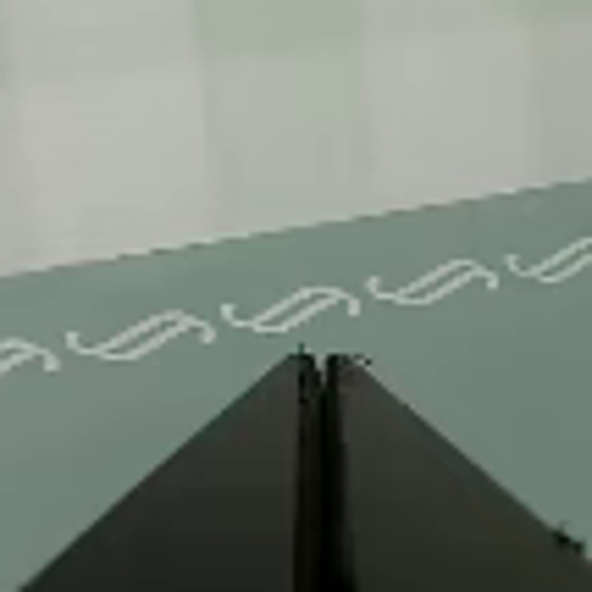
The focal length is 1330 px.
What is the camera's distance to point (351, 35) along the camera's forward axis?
29.8cm

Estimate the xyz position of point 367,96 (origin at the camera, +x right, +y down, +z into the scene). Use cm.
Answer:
(1.6, -4.6, 30.2)

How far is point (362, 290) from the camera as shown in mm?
311

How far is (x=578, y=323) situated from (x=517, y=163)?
44mm

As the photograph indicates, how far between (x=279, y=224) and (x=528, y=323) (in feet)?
0.224

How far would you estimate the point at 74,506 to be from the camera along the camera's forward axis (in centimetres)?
30.2

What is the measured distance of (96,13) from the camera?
0.926ft

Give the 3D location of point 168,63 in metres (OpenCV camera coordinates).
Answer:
(-0.028, -0.051, 0.288)

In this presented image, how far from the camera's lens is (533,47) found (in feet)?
1.018

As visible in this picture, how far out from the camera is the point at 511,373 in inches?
12.81

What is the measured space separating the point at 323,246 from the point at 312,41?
0.047 meters

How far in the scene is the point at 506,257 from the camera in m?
0.319

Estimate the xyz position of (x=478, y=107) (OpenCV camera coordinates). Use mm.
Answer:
(43, -44, 310)

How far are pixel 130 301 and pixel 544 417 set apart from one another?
0.353 feet

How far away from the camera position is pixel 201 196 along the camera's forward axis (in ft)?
0.971

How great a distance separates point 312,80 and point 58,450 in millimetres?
100

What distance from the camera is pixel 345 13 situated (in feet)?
0.973
